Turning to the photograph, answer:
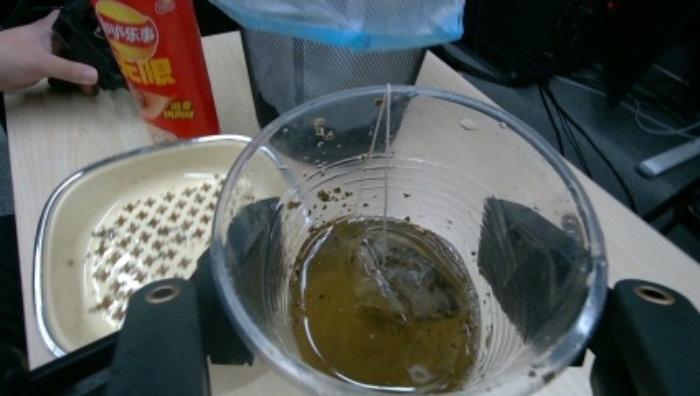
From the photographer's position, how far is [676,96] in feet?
5.508

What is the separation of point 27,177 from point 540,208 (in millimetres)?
477

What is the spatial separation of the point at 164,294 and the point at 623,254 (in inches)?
17.27

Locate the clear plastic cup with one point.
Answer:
(408,240)

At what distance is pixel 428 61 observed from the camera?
55.7 centimetres

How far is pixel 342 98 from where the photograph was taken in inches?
4.21

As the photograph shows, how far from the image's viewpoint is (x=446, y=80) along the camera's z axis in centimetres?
53.1

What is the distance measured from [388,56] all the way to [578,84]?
175.1 centimetres

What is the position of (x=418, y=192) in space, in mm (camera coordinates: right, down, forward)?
(29, -2, 151)

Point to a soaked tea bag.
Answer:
[388, 286]

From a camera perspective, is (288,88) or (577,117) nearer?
(288,88)

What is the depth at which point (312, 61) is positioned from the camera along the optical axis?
335 mm

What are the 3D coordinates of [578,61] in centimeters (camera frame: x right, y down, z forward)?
(112.3, -66.5, 174.4)

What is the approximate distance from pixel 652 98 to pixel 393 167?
2.104m

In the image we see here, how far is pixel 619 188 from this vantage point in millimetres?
1310

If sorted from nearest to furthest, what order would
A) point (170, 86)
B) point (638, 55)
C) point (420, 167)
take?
point (420, 167), point (170, 86), point (638, 55)

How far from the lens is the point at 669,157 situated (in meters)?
1.339

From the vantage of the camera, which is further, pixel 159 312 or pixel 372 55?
pixel 372 55

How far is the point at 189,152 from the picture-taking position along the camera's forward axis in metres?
0.273
